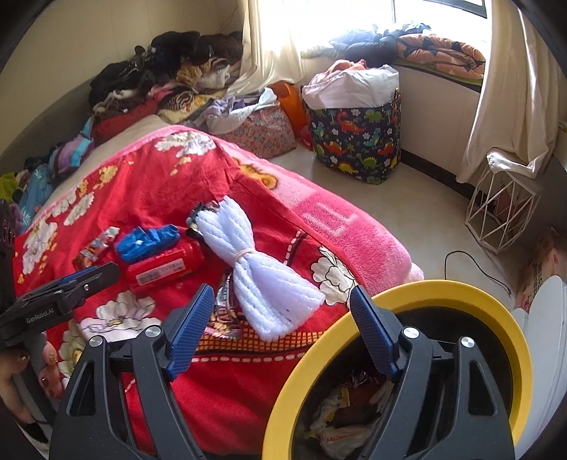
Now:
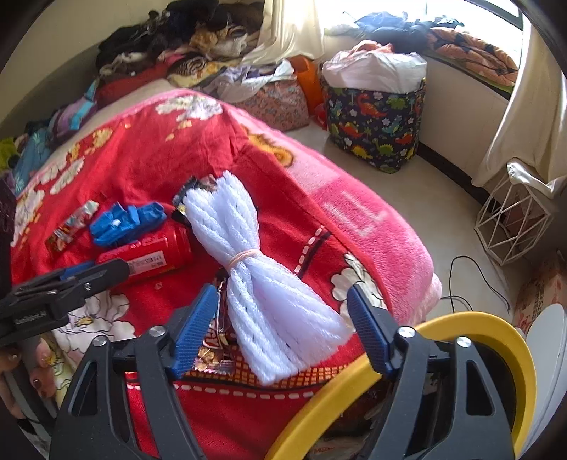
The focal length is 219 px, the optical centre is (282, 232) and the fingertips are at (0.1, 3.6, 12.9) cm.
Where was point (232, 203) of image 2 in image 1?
[232, 218]
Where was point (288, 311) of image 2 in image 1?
[277, 285]
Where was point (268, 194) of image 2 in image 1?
[259, 211]
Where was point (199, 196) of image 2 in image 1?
[207, 215]
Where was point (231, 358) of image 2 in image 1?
[240, 328]
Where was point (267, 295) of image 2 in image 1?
[262, 277]
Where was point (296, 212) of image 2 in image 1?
[280, 222]
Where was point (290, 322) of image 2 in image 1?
[280, 295]
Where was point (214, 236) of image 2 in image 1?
[221, 241]
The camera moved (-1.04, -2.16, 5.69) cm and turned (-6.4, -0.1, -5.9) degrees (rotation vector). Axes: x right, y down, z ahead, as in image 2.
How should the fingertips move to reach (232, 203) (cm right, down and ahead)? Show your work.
In image 1: (232, 218)
Lens distortion: too large to triangulate
Estimated depth ~ 15.0 cm
Right of the camera = (x - centre x) * depth / focal length = (232 - 282) * 15.0 / 219 = -3.4 cm
Down from the camera = (y - centre y) * depth / focal length = (203 - 232) * 15.0 / 219 = -2.0 cm
From the fingertips = (right, down, depth) - fingertips = (-3.4, -2.0, 15.0) - (0.1, 3.6, 12.9) = (-3.5, -5.6, 2.1) cm
Would closing now pinch that exact spot? no
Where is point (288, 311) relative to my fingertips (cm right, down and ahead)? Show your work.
In image 1: (277, 285)
Lens distortion: small
Corrected for the turn = (277, 285) rotated by (6.4, 0.1, 5.9) degrees = (273, 259)
Parallax in y = 259 - 311 = -52 px
Pixels from centre = 259 - 232 = 27 px
Depth = (focal length * move down - pixels from centre * move ahead) / parallax = (219 * (-2.16) - 27 * 5.69) / (-52) = (-473.04 - 153.63) / (-52) = -626.67 / (-52) = 12.1 cm
Right of the camera ~ 0.3 cm
Down from the camera ~ 4.6 cm
From the fingertips = (right, down, depth) - fingertips = (0.3, 4.6, 12.1) - (0.1, 3.6, 12.9) = (0.2, 1.0, -0.8) cm
Would closing now pinch that exact spot? yes
